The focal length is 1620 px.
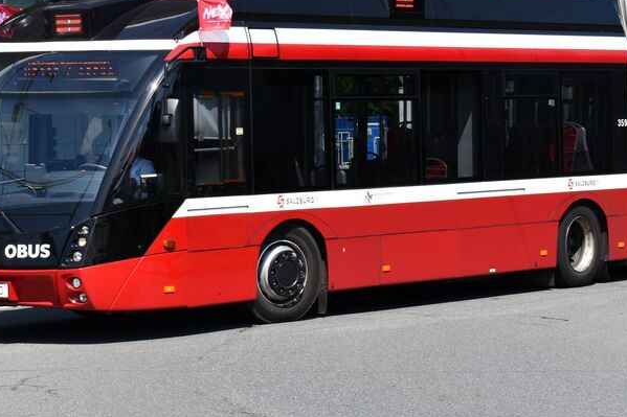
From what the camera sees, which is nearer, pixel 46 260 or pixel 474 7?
pixel 46 260

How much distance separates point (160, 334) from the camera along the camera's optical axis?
14546mm

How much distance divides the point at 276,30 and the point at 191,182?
1898 mm

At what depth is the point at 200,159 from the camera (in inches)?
562

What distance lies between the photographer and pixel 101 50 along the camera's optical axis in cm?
1396

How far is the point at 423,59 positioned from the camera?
1669 centimetres

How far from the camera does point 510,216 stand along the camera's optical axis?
17869mm

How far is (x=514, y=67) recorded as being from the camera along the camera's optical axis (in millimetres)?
18031

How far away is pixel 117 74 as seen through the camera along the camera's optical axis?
45.3 feet

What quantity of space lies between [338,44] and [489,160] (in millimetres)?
2752

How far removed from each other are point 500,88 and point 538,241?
1865 mm

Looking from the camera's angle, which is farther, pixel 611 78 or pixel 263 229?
pixel 611 78

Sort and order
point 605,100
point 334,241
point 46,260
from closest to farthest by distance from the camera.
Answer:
point 46,260 → point 334,241 → point 605,100

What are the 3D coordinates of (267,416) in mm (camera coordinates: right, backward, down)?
(-283, -9978, 1274)

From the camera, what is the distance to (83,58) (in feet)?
45.7

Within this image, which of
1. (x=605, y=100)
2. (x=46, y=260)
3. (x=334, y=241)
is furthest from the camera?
(x=605, y=100)

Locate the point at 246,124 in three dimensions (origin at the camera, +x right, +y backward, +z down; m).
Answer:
(-0.61, -14.75, -0.76)

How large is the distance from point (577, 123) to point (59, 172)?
758 cm

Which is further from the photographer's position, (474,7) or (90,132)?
(474,7)

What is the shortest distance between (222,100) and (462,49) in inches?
146

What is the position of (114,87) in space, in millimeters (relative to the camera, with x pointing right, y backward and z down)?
(-1692, -13725, -1032)

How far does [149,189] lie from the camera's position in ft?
44.8

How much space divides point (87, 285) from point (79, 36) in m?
2.31
